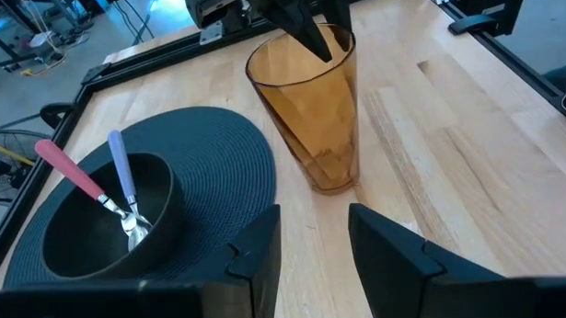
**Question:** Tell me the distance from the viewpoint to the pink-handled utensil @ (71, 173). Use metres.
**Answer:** 0.33 m

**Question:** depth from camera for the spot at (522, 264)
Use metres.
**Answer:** 0.23 m

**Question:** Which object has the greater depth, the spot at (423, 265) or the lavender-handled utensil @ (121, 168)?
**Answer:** the lavender-handled utensil @ (121, 168)

